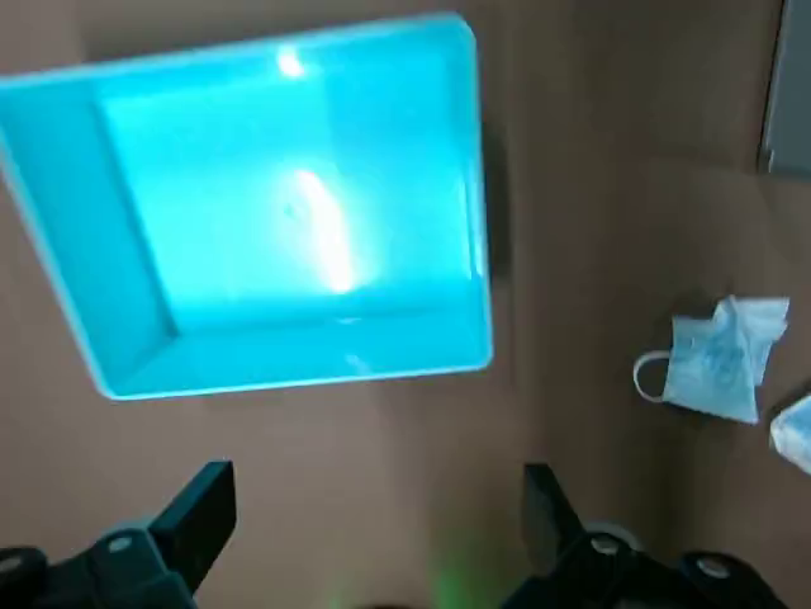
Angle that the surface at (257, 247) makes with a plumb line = 90°
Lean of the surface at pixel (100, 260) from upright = 7°
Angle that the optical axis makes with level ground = 68°
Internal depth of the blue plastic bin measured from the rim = 9 cm
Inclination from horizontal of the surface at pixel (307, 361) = 85°
